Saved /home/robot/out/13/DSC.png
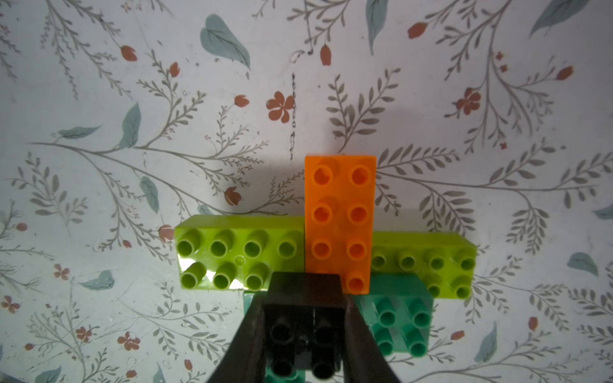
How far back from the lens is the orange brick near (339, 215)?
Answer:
Roughly 3.8 inches
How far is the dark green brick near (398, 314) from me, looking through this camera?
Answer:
Roughly 4.1 inches
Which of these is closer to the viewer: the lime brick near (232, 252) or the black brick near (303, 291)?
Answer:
The black brick
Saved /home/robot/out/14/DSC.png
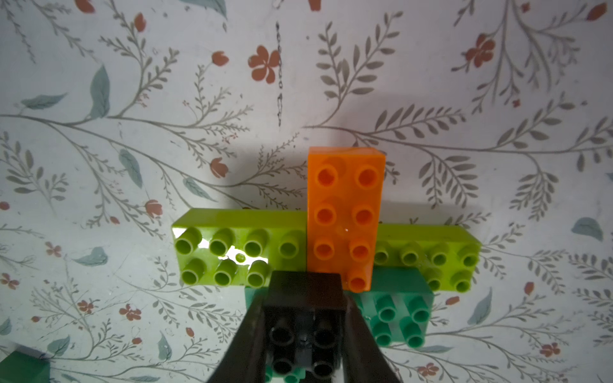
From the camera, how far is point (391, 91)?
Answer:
Roughly 4.5 inches
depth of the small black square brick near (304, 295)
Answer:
Roughly 3.3 inches
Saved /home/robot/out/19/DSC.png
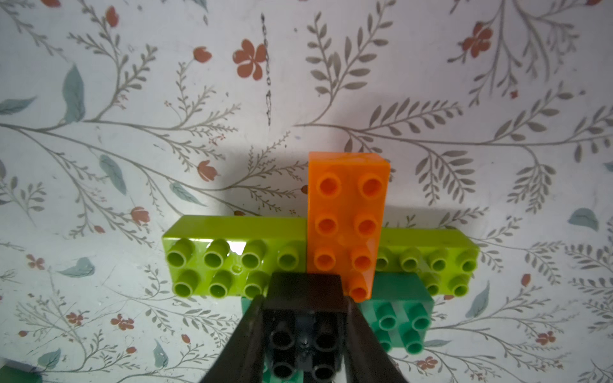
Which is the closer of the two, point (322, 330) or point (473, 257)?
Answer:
Point (322, 330)
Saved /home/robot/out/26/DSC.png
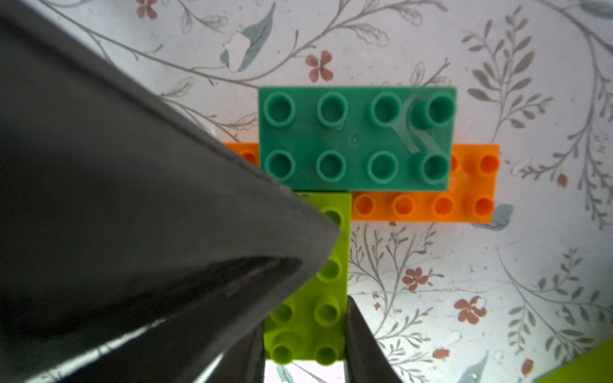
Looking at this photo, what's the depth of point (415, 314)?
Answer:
Roughly 4.8 inches
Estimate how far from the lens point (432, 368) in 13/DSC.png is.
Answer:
Roughly 6.3 inches
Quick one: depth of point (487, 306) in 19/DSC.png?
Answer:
Roughly 6.2 inches
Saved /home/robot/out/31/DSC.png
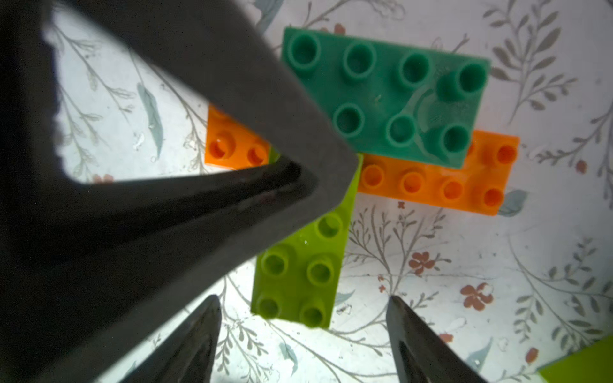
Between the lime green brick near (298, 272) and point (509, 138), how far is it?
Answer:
Roughly 3.8 inches
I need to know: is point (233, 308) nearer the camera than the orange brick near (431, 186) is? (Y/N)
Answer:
N
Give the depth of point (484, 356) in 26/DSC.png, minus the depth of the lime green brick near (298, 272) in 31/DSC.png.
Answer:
1.8 inches
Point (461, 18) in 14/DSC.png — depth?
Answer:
Roughly 4.1 inches
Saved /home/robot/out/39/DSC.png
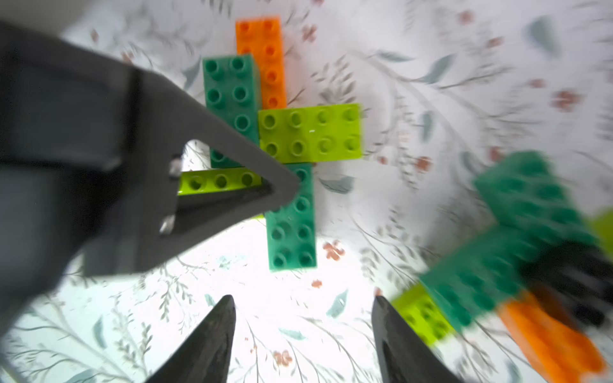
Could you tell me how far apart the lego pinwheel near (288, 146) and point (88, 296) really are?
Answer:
Roughly 8.7 inches
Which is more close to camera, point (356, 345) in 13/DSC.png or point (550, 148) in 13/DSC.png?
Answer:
Point (356, 345) in 13/DSC.png
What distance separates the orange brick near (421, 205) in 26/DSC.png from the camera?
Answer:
Roughly 3.6 inches
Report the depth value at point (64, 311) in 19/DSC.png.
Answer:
Roughly 6.4 inches
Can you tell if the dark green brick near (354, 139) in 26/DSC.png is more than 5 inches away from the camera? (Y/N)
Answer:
N
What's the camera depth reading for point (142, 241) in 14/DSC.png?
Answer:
Roughly 5.9 inches
